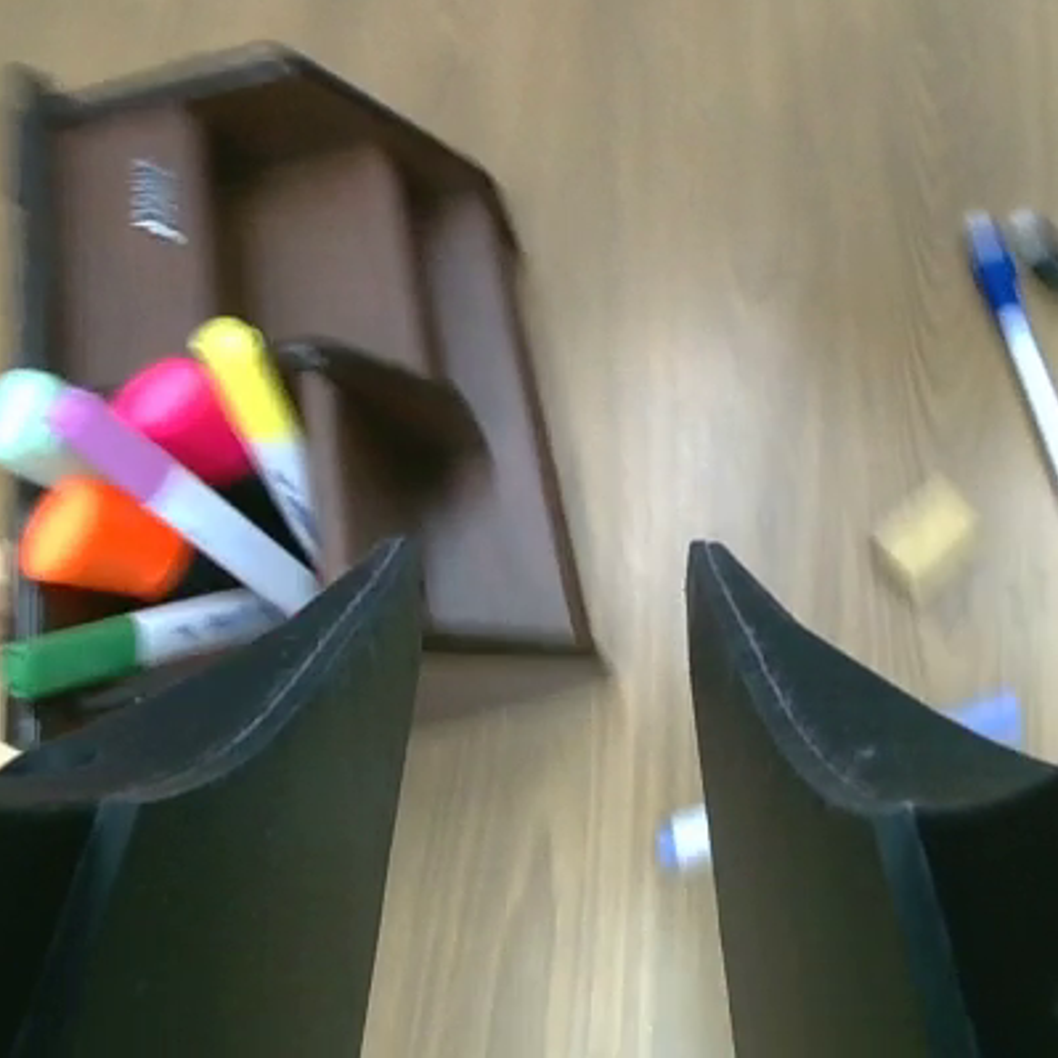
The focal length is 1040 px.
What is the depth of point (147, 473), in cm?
24.0
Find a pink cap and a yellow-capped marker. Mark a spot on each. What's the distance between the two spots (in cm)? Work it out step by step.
Pink cap: at (171, 401), depth ≈ 24.4 cm
Yellow-capped marker: at (229, 343), depth ≈ 24.2 cm
Difference across the image ≈ 2.0 cm
Depth difference = 24.4 - 24.2 = 0.2 cm
Total distance = sqrt(difference across the image^2 + depth difference^2) = sqrt(2.0^2 + 0.2^2) = 2.0 cm
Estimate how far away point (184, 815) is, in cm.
6.0
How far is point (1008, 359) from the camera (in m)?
0.360
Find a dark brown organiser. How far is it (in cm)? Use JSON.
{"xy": [239, 184], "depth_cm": 33.3}
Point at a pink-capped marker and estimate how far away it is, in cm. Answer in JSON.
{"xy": [128, 460], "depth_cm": 23.7}
